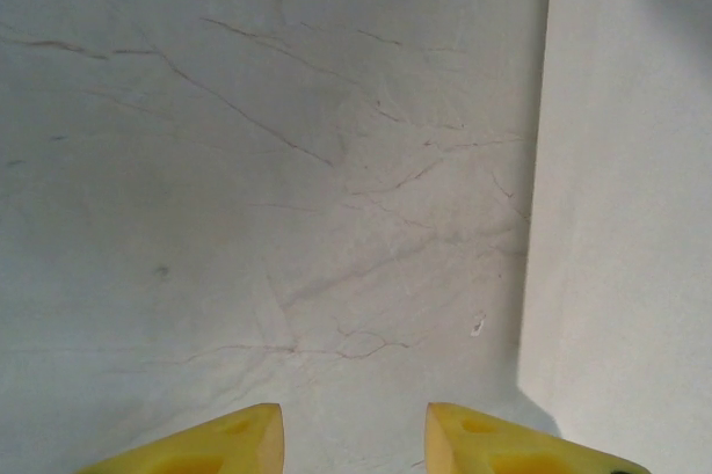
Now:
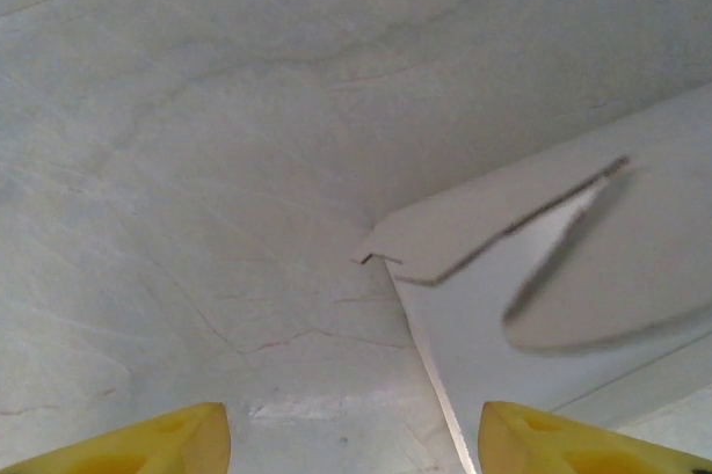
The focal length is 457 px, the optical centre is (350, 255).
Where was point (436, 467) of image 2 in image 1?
[292, 348]
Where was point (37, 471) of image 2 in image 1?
on the gripper
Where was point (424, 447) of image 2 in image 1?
[284, 315]
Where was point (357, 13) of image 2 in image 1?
out of view
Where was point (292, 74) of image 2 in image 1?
out of view
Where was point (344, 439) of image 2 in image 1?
[164, 270]
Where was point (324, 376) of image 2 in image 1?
[154, 146]
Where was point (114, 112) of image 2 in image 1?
out of view
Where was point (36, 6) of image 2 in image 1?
out of view
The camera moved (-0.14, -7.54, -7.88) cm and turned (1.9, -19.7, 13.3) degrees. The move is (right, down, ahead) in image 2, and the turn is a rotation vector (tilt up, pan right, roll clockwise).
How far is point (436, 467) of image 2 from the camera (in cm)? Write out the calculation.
Match in image 1: (292, 348)
Lens distortion: small
With the camera's turn undone = (292, 348) rotated by (-1.9, 19.7, -13.3) degrees = (476, 359)
Shift in y = 359 - 467 = -108 px
Pixels from centre = 359 - 255 = 104 px
Depth = (focal length · move down - pixels from centre · move ahead) / shift = (457 · (-7.54) - 104 · (-7.88)) / (-108) = (-3445.78 - (-819.52)) / (-108) = -2626.26 / (-108) = 24.3 cm
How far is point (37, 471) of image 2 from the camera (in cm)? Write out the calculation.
Match in image 1: it moves with the camera, so can't triangulate
Depth by eye ≈ 6.7 cm
